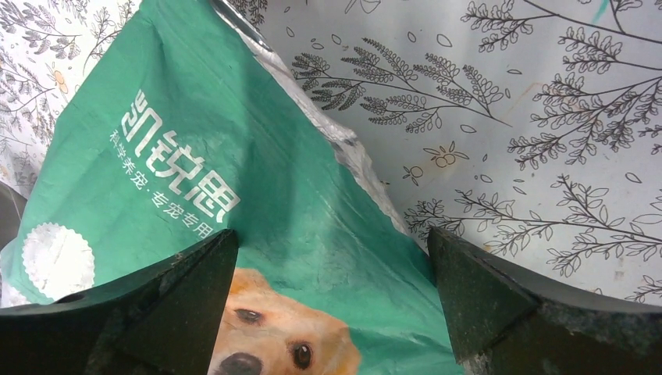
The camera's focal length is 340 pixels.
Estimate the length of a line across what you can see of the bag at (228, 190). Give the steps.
Actual size ≈ 17.3 cm
Edges: (54, 137), (418, 248)
Apparent size = sqrt((418 - 54)^2 + (248 - 137)^2) = 381 px
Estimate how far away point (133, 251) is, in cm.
15.5
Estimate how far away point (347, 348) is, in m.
0.17
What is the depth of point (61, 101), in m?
0.28
